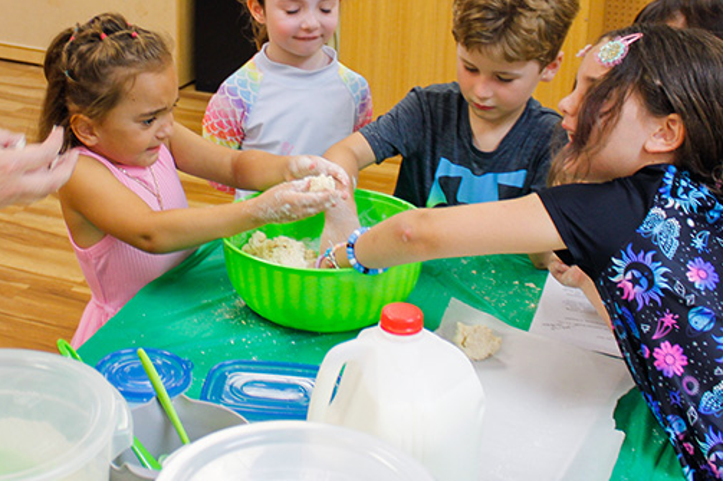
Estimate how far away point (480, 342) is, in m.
1.108
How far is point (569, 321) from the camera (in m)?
1.215
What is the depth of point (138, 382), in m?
1.008
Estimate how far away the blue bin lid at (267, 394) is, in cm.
100.5
